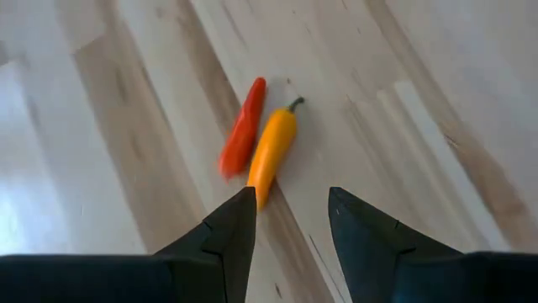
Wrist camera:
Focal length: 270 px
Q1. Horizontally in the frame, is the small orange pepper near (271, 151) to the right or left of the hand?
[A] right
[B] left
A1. [B] left

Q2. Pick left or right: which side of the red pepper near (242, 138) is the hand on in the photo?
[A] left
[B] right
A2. [B] right

